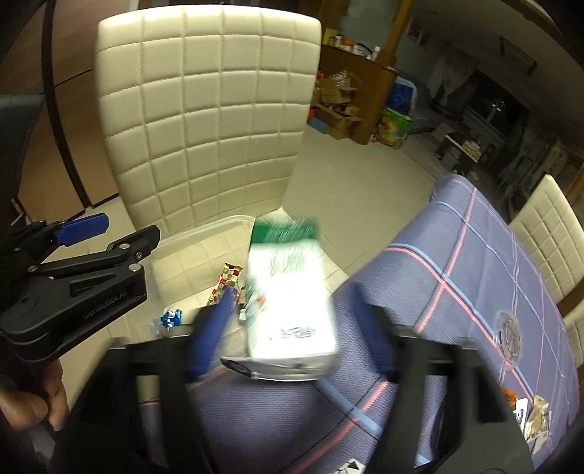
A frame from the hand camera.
the purple checked cloth located at (456, 274) depth value	21.1 centimeters
range to the green-and-white milk carton located at (292, 303)	10.2 centimeters
camera-to-spot at pixel (355, 186) distance	161.0 centimeters
